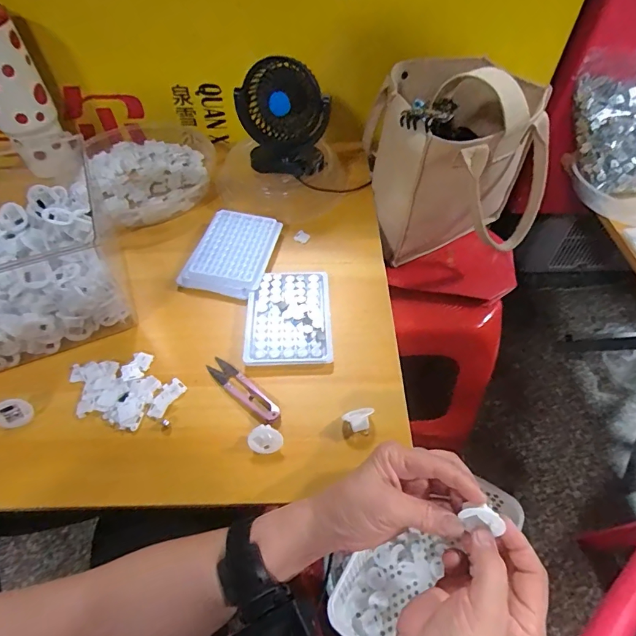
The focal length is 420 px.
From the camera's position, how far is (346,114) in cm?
66.8

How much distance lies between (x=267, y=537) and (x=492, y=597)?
0.17 metres

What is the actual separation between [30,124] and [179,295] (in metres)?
0.34

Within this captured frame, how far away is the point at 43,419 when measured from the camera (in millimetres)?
424

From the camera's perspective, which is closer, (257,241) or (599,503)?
(257,241)

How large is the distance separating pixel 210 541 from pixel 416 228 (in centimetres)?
45.2

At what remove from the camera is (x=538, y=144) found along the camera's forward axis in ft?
1.77

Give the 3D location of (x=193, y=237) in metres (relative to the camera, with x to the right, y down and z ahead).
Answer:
(-0.171, -0.110, 0.570)

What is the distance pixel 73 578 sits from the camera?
0.33m

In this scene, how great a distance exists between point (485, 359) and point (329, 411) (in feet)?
1.12

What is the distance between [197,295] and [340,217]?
23.1 centimetres

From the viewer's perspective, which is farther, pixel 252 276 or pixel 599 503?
pixel 599 503

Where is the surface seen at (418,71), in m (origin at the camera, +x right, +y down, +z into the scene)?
(0.144, -0.353, 0.594)

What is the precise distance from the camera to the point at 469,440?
94.5 cm

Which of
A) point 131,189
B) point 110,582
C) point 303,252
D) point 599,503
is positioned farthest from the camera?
point 599,503

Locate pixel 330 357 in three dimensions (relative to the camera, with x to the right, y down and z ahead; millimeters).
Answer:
(14, 43, 460)

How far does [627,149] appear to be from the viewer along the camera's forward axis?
25.57 inches

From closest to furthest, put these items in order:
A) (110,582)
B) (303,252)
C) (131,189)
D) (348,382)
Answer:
(110,582), (348,382), (303,252), (131,189)

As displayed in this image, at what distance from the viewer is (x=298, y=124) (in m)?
0.57

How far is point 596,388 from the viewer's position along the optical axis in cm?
103.1

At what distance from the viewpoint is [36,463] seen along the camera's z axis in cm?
39.5

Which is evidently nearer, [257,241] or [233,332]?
[233,332]

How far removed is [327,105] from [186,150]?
262mm
